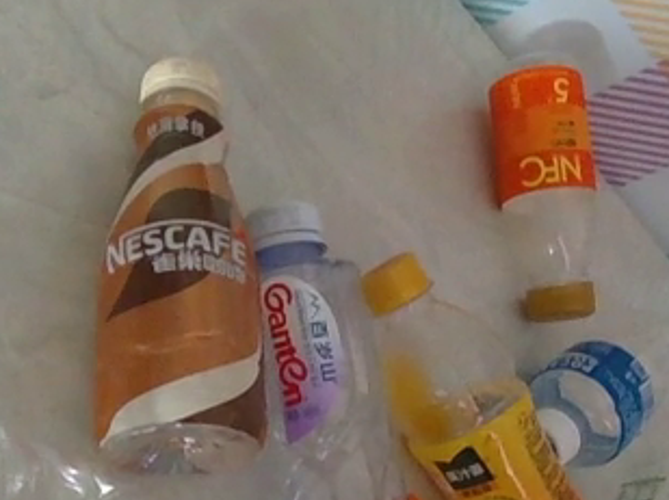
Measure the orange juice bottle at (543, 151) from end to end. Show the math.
True size ≈ 15.6 cm
Opposite edges: (534, 60), (560, 320)
Apparent size = √((560 - 534)² + (320 - 60)²) = 261 px
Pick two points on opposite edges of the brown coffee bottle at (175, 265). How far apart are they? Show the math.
True size ≈ 5.2 cm
Opposite edges: (102, 268), (253, 263)
Apparent size = √((253 - 102)² + (268 - 263)²) = 151 px
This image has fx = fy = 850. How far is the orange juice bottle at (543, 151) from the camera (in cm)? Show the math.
Depth = focal length · true size / apparent size = 850 · 15.6 / 261 = 50.8 cm
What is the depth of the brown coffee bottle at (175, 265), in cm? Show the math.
Depth = focal length · true size / apparent size = 850 · 5.2 / 151 = 29.3 cm
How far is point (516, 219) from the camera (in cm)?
52.7
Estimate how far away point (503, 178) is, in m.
0.518
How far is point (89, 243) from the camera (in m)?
0.320
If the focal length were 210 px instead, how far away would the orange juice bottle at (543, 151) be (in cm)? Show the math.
Depth = focal length · true size / apparent size = 210 · 15.6 / 261 = 12.6 cm
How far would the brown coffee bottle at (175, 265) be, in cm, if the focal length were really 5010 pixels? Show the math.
Depth = focal length · true size / apparent size = 5010 · 5.2 / 151 = 172.5 cm
